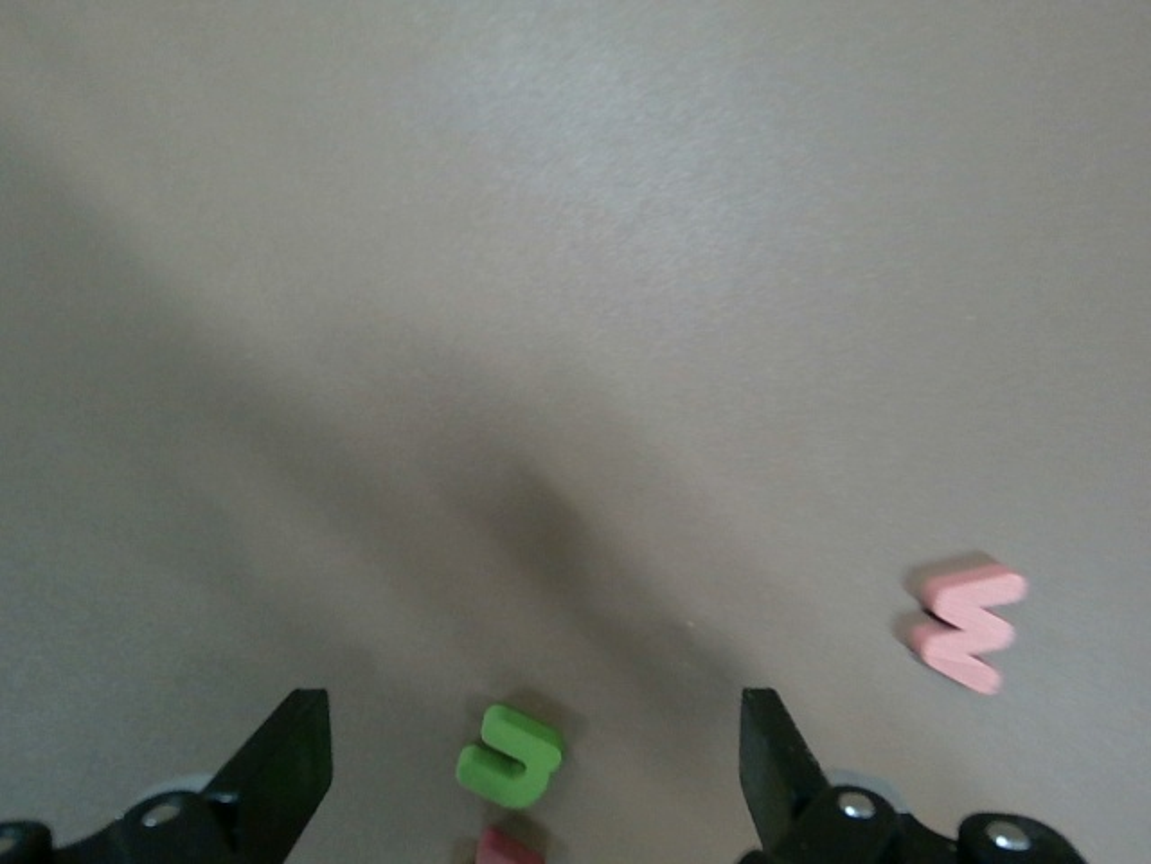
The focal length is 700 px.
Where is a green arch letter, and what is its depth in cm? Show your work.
Pixel: (508, 755)
Edge pixels: (486, 798), (535, 719)
Span in the image = √((535 - 486)² + (798 - 719)²) = 93 px
Actual span ≈ 2.6 cm
Depth = focal length × actual span / span in the image = 700 × 2.6 / 93 = 19.6 cm
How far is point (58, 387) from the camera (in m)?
0.18
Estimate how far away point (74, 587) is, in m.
0.19
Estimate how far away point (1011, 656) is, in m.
0.20
